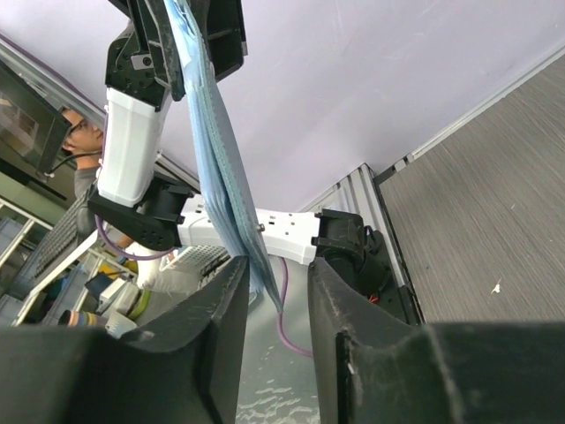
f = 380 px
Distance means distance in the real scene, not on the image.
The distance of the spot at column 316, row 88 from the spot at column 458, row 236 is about 37.7 cm.
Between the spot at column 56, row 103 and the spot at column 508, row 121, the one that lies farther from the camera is the spot at column 56, row 103.
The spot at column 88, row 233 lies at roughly 65.6 cm from the camera.
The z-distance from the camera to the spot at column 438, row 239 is 56.6 cm.
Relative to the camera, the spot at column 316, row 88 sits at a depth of 72.8 cm.
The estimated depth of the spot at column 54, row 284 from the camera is 379.0 cm.
